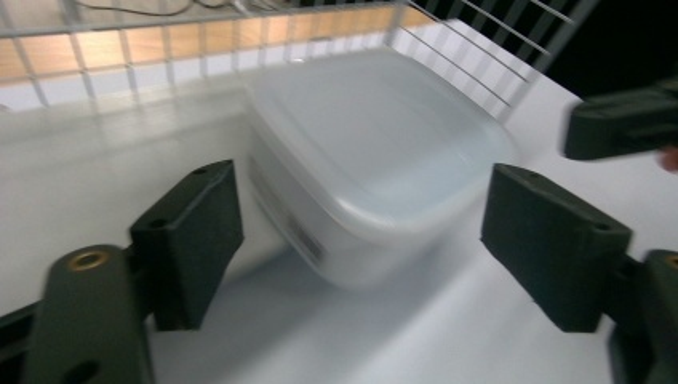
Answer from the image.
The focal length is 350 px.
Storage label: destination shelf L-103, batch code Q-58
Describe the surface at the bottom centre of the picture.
A smooth, plain white surface.
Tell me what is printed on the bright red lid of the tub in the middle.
The lid isn't red; it's pale and whitish.
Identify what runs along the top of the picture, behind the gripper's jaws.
It is a rack or barrier made of thin metal wires.
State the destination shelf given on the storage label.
The destination shelf is L-103.
At what distance from the camera does the spot at pixel [523, 122] appear, in inches? Number only.
14.8
I'd like the distance from the camera to the point at [376, 144]. Use inches. Number only.
6.3
